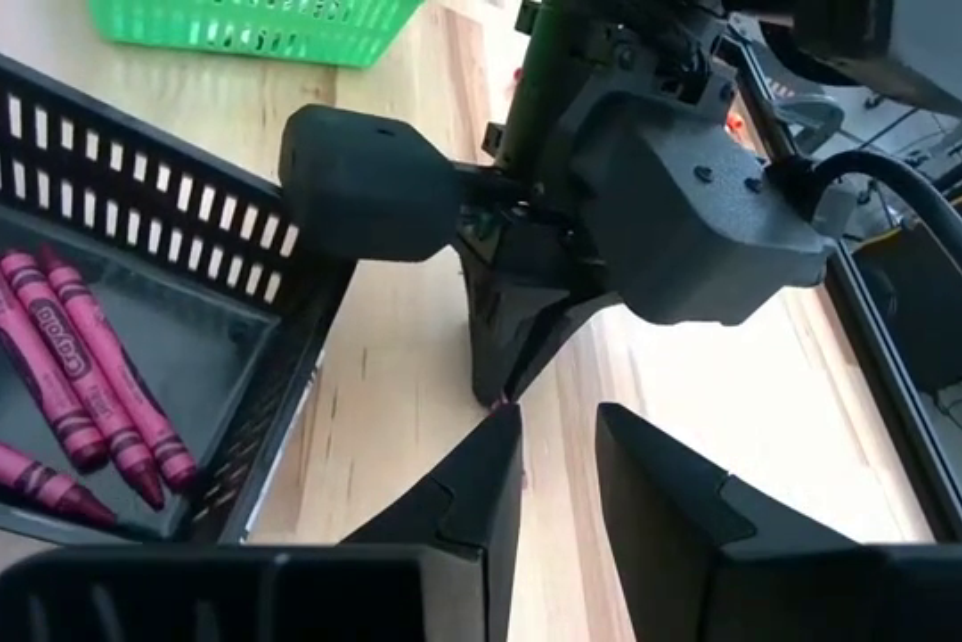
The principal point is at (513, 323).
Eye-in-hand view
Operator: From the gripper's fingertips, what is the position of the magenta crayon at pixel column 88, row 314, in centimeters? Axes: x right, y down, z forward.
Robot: (-14.5, -2.2, 7.2)
